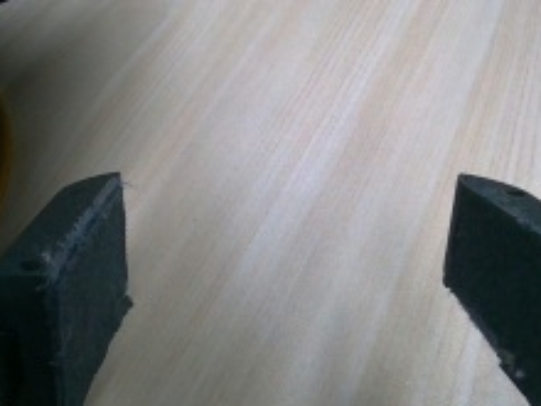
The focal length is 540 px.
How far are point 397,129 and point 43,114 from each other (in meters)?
0.126

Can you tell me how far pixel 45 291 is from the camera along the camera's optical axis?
0.221 ft

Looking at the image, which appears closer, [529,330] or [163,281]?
[529,330]

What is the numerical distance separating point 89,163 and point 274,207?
0.215 ft

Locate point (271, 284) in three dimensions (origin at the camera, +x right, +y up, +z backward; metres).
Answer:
(0.000, -0.022, -0.147)

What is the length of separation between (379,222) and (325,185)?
20mm

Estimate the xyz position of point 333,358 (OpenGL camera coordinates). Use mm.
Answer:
(15, -38, -135)

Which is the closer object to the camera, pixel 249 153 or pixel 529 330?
pixel 529 330

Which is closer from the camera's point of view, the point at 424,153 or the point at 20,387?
the point at 20,387

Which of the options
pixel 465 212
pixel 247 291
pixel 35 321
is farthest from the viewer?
pixel 247 291

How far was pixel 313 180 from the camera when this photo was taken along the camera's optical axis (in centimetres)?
16.5

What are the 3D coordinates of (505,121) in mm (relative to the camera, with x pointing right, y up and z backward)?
(73, 26, -170)

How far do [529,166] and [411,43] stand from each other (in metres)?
0.063

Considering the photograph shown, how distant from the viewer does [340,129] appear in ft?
0.572

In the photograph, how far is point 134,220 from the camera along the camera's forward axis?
16.3 centimetres

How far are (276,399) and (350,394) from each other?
0.058 feet

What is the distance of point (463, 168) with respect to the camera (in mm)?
162

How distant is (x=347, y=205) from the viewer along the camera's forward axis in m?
0.159

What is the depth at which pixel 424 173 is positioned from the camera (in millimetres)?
162

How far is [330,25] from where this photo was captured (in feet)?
0.665

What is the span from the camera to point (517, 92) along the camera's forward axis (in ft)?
0.577

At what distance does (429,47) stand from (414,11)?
0.021m

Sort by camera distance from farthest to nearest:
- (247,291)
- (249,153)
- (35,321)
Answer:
(249,153) → (247,291) → (35,321)
